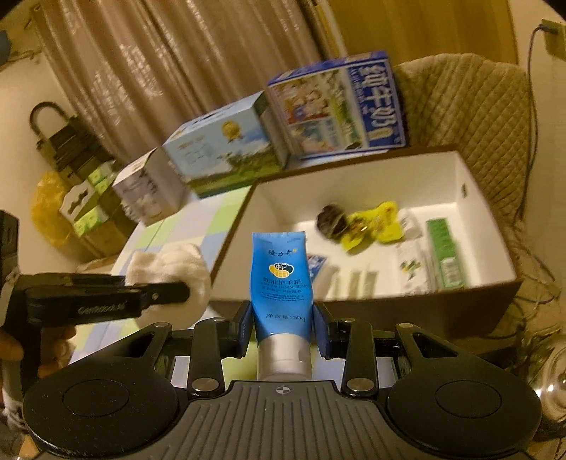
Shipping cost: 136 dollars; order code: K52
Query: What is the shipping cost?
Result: 136 dollars
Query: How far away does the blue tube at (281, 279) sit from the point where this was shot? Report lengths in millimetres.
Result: 152 mm
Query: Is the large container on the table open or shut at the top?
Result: It is open at the top.
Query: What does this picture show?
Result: A black robot gripper holds a blue tube with a white cap in front of a table with an open box of assorted items, while another robot arm is at the left beside something white and soft.
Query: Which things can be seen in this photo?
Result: There are black robot grippers, a blue tube with a white cap, a large box holding assorted items, several printed cartons, a soft white item and curtains.
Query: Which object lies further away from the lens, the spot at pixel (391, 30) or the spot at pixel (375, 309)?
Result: the spot at pixel (391, 30)
